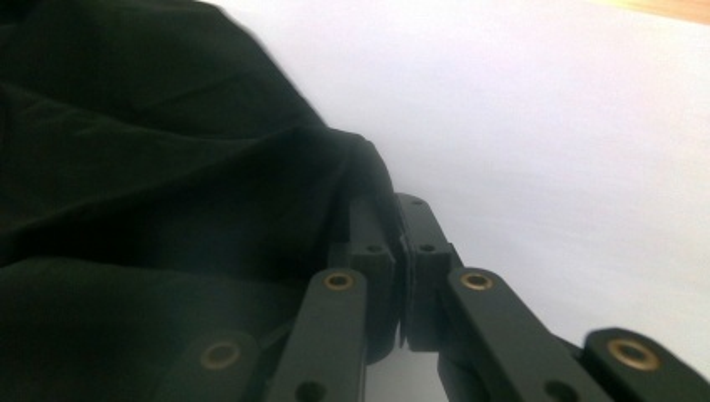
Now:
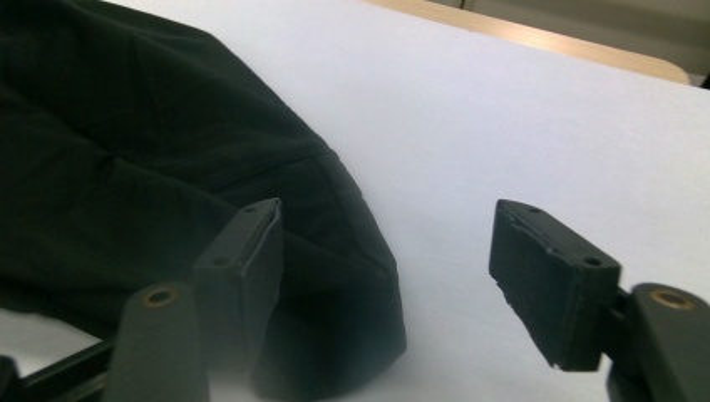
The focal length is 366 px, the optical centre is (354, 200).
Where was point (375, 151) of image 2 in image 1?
[457, 170]
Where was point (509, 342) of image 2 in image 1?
out of view
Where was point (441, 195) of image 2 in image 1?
[547, 233]
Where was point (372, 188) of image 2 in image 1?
[457, 224]
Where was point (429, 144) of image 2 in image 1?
[524, 159]
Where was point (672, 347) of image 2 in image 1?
on the gripper
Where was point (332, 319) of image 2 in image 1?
out of view
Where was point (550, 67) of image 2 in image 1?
[672, 41]
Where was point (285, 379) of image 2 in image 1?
out of view
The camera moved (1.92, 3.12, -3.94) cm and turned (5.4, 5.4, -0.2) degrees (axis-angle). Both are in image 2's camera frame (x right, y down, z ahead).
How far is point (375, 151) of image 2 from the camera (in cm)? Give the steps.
In image 1: (457, 170)
Lens distortion: small
With the camera's turn undone = (457, 170) rotated by (-5.4, -5.4, 0.2) degrees = (420, 205)
Shift in y = 205 − 151 = 54 px
Pixels from centre = 205 − 200 = 5 px
Depth = (focal length × move down − pixels from centre × move ahead) / shift = (366 × 3.12 − 5 × (-3.94)) / 54 = (1141.92 − (-19.7)) / 54 = 1161.62 / 54 = 21.5 cm
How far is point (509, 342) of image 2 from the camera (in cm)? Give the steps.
In image 1: out of view, so can't triangulate
Estimated depth ≈ 14.4 cm
